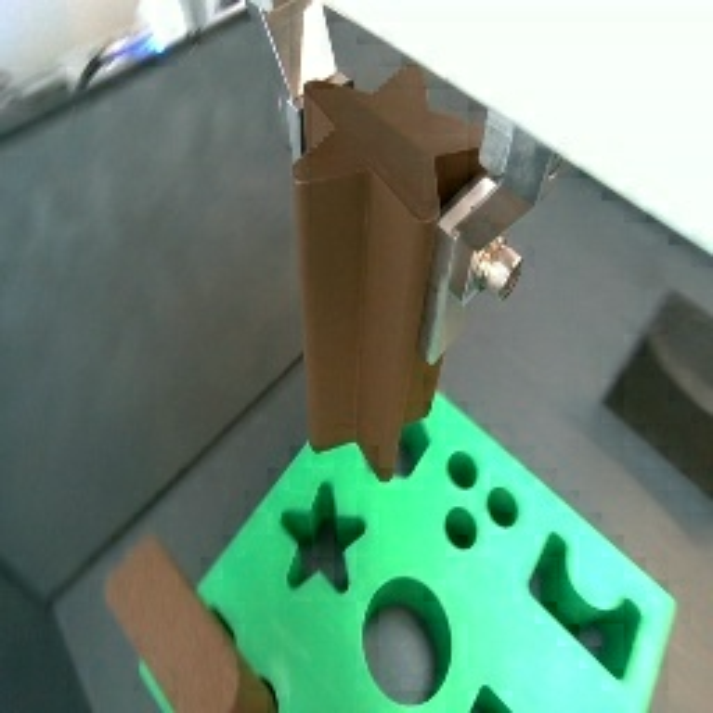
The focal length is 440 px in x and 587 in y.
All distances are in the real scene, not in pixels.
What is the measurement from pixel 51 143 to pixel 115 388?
5.24 inches

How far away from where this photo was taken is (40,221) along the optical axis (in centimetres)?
29.3

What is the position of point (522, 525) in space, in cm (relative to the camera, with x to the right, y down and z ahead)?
(11.5, 8.2, 28.6)

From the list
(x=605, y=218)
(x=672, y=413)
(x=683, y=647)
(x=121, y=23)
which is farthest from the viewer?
(x=121, y=23)

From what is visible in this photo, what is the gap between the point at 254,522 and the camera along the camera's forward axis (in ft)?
0.941

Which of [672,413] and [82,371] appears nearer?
[82,371]

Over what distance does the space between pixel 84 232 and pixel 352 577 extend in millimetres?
257

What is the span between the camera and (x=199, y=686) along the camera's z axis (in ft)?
0.513

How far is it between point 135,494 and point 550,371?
36.4 centimetres

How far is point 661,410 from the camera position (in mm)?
347

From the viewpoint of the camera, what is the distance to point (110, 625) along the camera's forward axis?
305mm

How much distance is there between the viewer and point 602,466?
1.182 feet

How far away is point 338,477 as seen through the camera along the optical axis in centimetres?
30.1

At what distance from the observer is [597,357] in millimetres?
409

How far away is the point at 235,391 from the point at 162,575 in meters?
0.204

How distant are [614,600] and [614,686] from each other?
0.122ft

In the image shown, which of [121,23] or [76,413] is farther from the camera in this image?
[121,23]

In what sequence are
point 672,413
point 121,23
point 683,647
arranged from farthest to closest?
point 121,23 → point 672,413 → point 683,647

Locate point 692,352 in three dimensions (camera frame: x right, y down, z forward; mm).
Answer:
(313, -5, 392)

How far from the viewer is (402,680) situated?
28.4 centimetres

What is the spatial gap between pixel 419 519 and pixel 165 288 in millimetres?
229

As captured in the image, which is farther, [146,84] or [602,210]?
[602,210]

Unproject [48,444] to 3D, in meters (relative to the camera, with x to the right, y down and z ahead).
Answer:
(-0.209, 0.044, 0.302)
